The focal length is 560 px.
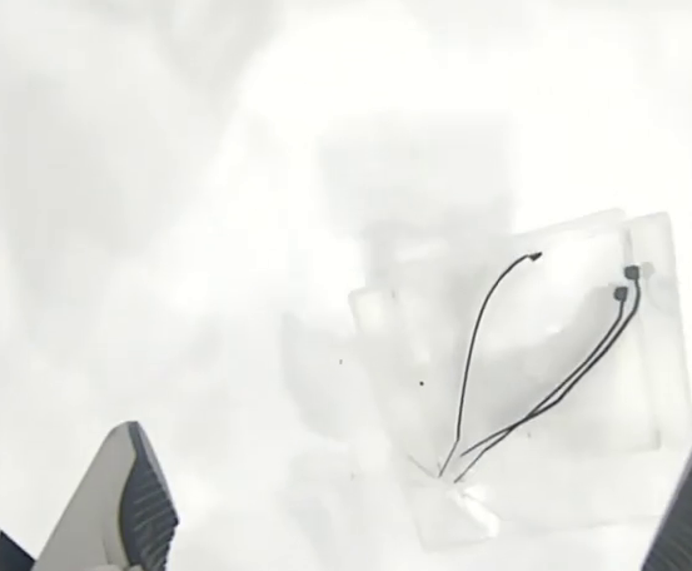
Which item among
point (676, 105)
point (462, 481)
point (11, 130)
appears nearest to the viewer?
point (676, 105)

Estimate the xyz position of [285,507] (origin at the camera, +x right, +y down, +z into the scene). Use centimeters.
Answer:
(-2.5, 9.8, 23.4)

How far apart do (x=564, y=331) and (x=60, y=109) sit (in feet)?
0.667

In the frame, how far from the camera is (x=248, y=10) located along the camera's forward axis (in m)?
0.213

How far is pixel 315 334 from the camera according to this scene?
0.221m

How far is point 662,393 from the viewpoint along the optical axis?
0.185 m

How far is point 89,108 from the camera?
9.23 inches

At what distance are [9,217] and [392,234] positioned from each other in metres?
0.156

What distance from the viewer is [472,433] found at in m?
0.207

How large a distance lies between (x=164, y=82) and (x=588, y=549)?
0.239 metres

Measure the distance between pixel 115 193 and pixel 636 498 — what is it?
233 mm

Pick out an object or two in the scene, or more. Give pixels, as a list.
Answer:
- shallow clear plastic tray (642, 392)

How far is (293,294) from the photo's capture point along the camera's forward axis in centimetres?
22.1

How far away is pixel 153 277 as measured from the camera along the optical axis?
237 millimetres

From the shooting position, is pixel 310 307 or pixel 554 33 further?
pixel 310 307

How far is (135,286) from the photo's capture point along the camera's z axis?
0.239 metres

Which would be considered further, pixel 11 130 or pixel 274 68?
pixel 11 130

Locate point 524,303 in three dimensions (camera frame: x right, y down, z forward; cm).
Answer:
(6.5, 0.8, 19.6)
